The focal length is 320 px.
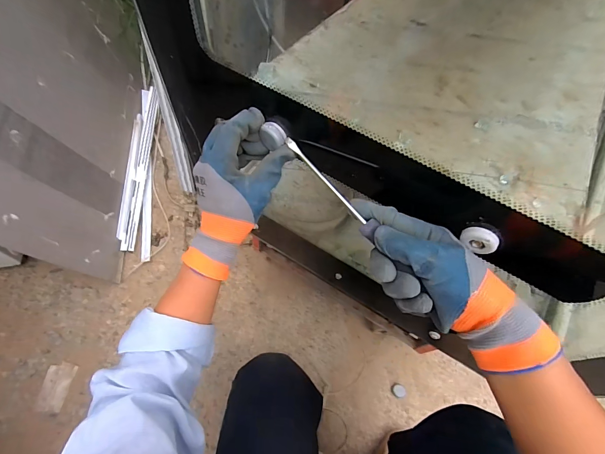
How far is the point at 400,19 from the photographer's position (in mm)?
466

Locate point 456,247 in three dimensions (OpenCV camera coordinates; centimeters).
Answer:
(13.0, 1.9, 28.5)

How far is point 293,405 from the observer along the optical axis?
62.6 cm

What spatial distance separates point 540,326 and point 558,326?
0.299 m

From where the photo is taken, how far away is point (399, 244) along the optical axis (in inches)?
11.42

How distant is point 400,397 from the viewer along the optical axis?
801 mm

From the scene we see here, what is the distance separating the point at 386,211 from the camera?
1.049ft

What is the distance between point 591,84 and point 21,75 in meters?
1.131

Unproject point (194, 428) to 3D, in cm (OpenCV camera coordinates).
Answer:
(-11.4, 21.4, 31.5)

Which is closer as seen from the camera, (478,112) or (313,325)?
(478,112)

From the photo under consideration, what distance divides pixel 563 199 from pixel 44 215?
0.967 meters

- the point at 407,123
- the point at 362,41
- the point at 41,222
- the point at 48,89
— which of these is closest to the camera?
the point at 407,123

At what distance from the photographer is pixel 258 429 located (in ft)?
1.931

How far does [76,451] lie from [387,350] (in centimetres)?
77.2

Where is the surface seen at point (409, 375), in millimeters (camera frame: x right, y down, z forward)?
(277, 392, 839)

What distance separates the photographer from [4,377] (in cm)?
76.6

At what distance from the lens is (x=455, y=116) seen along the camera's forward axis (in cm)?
35.1

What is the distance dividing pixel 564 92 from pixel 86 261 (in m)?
1.041

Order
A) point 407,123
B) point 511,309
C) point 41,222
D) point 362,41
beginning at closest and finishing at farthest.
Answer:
point 511,309, point 407,123, point 362,41, point 41,222

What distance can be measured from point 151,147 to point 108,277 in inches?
19.58

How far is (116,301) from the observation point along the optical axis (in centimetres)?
86.6

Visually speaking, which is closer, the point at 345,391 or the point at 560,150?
the point at 560,150
